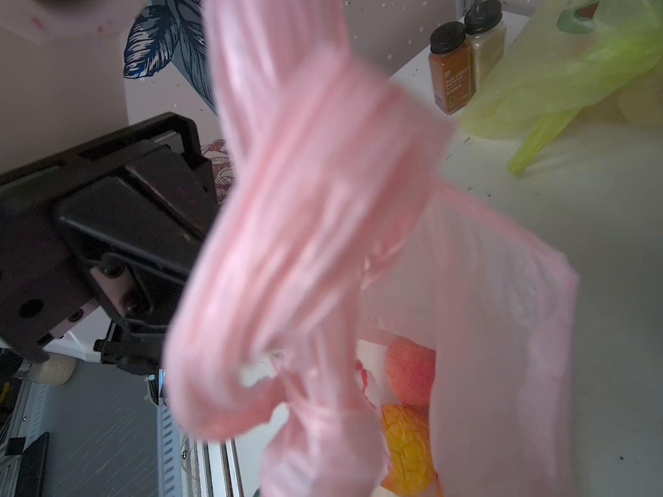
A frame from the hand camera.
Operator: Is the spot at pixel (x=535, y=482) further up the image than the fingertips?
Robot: no
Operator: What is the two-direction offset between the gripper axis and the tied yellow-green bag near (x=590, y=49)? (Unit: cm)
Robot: right by 22.4, up by 12.0
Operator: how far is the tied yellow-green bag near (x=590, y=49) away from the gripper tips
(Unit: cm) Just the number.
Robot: 32.9
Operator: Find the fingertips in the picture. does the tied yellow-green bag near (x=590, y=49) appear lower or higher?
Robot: higher
